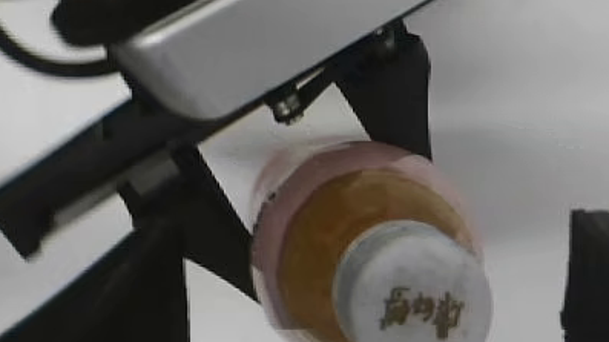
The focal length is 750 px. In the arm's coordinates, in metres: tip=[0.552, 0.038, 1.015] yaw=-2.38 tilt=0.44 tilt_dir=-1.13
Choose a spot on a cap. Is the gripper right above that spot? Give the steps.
Cap: at (410, 309)
Going straight down, the gripper lands at: (353, 232)
Gap right in the image ≈ 0.010 m
Gap up in the image ≈ -0.013 m
Image right, in the arm's axes = (cos(yaw), sin(yaw)) = (cos(-2.38), sin(-2.38)) = (-0.724, -0.690)
Image up, in the arm's axes = (-sin(yaw), cos(yaw)) = (0.690, -0.724)
Move = gap right × image right + gap up × image up = 0.010 × (-0.724, -0.690) + (-0.013) × (0.690, -0.724) = (-0.016, 0.003) m
Goal = tip + move = (0.552, 0.038) + (-0.016, 0.003) = (0.536, 0.041) m
Distance to move = √((-0.016)² + 0.003²) = 0.016 m
Lined up (within 0.02 m)? 0.016 < 0.02, so yes
